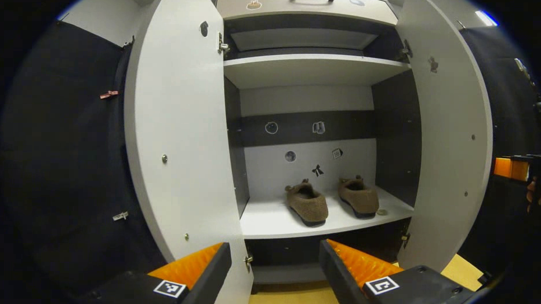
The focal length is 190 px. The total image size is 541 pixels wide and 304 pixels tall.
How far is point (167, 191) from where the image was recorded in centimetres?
15.4

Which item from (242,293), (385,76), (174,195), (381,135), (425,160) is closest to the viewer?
(174,195)

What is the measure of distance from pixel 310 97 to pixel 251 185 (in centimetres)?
41.9

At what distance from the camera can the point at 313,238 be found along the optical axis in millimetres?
606

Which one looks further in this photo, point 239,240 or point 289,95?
point 289,95

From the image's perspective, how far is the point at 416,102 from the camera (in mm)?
361

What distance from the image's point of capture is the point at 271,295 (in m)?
0.435

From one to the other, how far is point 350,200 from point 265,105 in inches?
17.49

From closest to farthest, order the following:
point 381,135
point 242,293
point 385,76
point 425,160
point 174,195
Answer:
1. point 174,195
2. point 242,293
3. point 425,160
4. point 385,76
5. point 381,135

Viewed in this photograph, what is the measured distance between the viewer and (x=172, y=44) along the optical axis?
15.7 cm

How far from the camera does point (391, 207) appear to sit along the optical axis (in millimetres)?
421

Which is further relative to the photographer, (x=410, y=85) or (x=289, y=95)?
(x=289, y=95)

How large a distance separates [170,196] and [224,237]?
0.171 m

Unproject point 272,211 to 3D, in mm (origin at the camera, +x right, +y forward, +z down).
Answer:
(5, 511, 197)

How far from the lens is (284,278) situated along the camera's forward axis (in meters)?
0.406

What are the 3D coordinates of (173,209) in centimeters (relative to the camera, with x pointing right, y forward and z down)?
(-9.6, 15.8, 6.4)

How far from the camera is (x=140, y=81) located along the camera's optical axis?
11.7 centimetres

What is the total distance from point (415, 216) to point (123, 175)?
3.950ft

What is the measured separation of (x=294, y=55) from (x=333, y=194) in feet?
1.663

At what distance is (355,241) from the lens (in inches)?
21.01

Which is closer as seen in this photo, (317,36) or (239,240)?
(239,240)

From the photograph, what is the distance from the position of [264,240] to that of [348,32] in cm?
90.0

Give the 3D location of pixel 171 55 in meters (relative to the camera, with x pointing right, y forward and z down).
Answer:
(-0.111, 0.159, -0.124)
